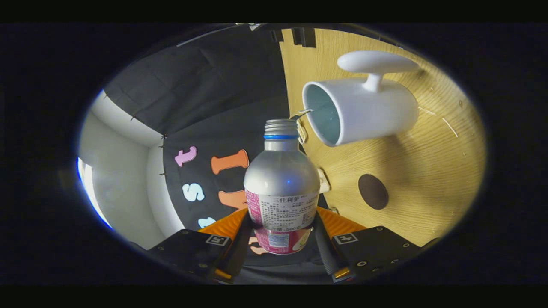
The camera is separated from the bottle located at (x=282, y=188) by 9.1 cm.
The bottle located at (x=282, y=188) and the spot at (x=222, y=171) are 98.0 cm apart.
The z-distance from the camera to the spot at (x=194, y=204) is 95.4 cm.
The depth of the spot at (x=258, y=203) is 9.9 cm.
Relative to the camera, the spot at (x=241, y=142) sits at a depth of 100.6 cm.
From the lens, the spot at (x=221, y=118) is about 93.4 cm away.
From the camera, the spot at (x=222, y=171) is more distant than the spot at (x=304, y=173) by 88.3 cm.
